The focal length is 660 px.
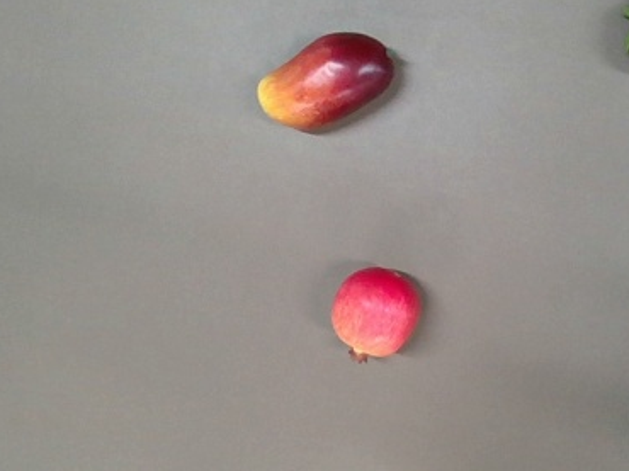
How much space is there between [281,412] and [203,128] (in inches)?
11.52

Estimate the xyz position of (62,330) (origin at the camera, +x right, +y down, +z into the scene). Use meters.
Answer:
(-0.271, 0.104, 0.735)

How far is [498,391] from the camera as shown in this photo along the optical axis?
1.964ft

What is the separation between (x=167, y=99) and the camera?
668 mm

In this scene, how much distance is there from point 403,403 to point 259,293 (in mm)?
180

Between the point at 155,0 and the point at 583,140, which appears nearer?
the point at 583,140

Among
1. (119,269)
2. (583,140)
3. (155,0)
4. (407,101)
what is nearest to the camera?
(583,140)

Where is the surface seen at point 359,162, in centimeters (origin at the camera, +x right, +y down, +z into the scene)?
(4.3, -6.7, 61.7)

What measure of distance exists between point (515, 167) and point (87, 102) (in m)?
0.426

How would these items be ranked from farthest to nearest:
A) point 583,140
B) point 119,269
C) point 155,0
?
1. point 119,269
2. point 155,0
3. point 583,140

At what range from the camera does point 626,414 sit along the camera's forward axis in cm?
56.5

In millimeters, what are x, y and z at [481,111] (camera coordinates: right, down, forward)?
(148, -109, 579)

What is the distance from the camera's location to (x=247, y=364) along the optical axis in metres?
0.674

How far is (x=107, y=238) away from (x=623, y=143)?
19.99 inches

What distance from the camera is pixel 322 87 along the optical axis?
1.849 ft

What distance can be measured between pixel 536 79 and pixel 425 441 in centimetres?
35.2

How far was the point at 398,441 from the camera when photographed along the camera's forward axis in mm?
634

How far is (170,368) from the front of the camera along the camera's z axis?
2.299ft

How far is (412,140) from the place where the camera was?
23.64 inches

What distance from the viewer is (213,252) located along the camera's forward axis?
26.45 inches

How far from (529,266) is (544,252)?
1.8 cm

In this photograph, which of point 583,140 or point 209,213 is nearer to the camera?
point 583,140

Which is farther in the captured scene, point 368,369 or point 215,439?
point 215,439
